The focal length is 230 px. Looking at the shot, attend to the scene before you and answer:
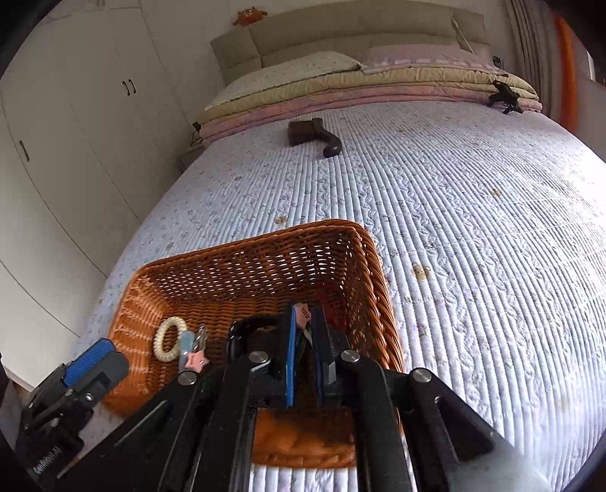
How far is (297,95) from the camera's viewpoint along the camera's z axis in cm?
78.4

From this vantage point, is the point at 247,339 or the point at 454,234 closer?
the point at 247,339

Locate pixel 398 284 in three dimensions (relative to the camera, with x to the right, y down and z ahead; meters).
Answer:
(0.097, 0.032, 0.218)

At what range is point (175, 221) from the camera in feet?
1.473

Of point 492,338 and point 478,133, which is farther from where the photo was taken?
point 478,133

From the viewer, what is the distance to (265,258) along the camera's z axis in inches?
8.80

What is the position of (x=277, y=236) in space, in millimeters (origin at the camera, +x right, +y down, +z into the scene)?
(-23, -15, 215)

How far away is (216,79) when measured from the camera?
128.8 cm

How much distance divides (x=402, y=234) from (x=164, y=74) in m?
2.055

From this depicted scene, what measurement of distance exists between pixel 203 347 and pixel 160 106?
1.815 m

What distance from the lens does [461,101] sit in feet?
2.132

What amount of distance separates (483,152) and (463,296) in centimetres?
38.3

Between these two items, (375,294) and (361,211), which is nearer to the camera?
(375,294)

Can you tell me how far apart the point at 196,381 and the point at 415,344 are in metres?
0.175

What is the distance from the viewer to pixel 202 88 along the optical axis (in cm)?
133.3

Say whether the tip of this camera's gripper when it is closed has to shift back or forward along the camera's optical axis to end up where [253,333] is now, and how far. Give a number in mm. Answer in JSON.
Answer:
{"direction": "forward", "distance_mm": 49}

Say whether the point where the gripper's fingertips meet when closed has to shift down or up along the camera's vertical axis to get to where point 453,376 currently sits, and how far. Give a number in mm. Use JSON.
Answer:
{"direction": "down", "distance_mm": 65}

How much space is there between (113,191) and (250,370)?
4.548 ft

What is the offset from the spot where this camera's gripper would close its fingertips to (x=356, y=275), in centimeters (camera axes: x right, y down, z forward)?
(4.2, -1.8, 5.0)

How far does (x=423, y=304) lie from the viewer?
19.5 centimetres

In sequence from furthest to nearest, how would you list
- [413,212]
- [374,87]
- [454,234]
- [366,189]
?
[374,87] > [366,189] > [413,212] > [454,234]

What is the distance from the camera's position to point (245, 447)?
0.143 ft

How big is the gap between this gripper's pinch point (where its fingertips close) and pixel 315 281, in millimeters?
104

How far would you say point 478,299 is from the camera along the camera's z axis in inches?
6.96

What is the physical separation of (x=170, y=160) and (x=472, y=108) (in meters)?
1.794

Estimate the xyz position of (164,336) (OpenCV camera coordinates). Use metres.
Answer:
(-0.159, 0.098, 0.223)

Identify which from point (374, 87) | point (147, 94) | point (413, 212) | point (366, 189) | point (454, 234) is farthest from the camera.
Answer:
point (147, 94)
